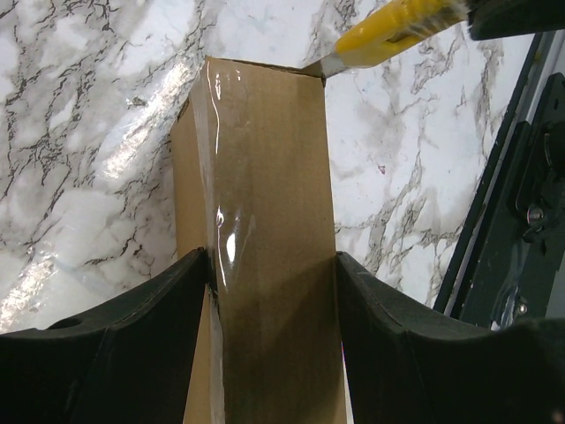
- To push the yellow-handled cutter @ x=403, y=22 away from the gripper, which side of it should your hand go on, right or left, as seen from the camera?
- Left
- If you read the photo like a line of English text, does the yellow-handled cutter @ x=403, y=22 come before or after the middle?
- After
